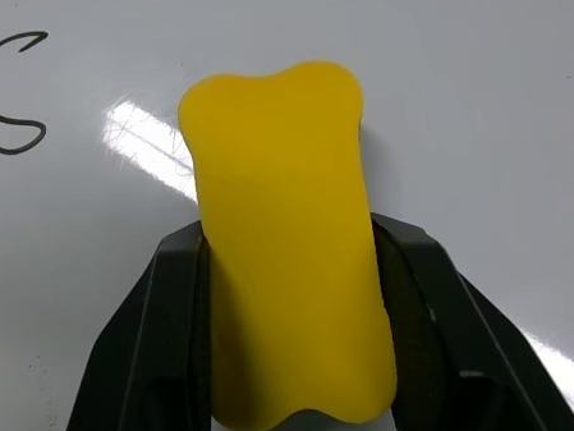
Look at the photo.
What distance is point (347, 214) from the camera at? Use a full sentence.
Point (347, 214) lies at roughly 9 cm from the camera.

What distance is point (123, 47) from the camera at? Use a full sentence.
Point (123, 47) lies at roughly 13 cm from the camera.

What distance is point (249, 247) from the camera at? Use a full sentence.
Point (249, 247) lies at roughly 9 cm from the camera.

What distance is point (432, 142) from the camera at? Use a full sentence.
Point (432, 142) lies at roughly 12 cm from the camera.

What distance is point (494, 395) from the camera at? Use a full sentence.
Point (494, 395) lies at roughly 6 cm from the camera.

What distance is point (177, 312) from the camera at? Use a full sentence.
Point (177, 312) lies at roughly 7 cm from the camera.

